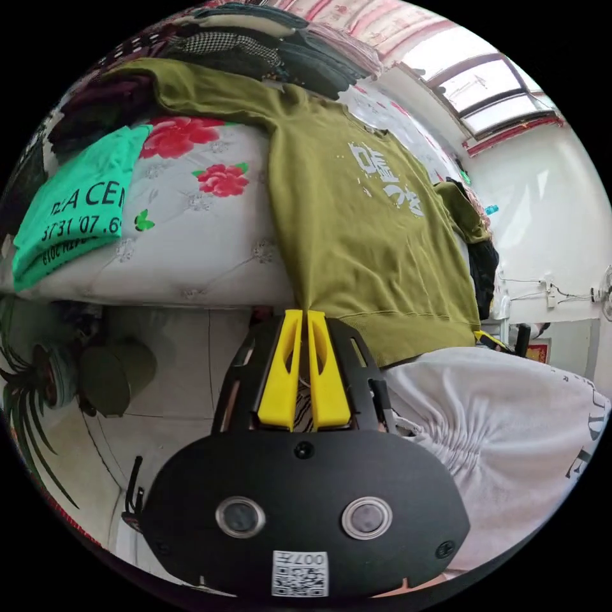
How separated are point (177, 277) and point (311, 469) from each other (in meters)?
0.262

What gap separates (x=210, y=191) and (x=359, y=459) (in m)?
0.344

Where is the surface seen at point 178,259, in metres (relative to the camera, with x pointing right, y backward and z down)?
(-0.176, -0.201, -0.070)

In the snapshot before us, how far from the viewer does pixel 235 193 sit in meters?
0.241

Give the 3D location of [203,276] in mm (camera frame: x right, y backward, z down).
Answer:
(-146, -222, -47)

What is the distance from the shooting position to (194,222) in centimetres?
20.8

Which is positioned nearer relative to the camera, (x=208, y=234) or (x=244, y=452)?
(x=244, y=452)

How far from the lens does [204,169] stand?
8.73 inches

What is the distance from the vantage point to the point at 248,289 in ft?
0.849

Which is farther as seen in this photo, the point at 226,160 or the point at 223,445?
the point at 226,160

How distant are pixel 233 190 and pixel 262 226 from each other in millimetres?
87

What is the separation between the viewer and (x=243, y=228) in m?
0.242

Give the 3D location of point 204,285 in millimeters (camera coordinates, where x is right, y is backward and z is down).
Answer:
(-147, -229, -36)

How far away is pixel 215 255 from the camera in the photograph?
0.729 feet

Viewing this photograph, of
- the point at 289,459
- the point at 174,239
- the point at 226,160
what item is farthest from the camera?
the point at 226,160

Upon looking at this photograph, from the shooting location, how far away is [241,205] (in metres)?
0.243

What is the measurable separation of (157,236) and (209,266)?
93mm

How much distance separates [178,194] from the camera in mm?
200

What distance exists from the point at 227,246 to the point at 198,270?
53 mm

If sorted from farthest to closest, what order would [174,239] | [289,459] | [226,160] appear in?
[226,160] → [174,239] → [289,459]

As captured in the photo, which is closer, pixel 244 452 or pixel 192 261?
pixel 244 452

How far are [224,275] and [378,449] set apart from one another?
0.255 meters

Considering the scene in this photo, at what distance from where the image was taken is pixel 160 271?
191 mm
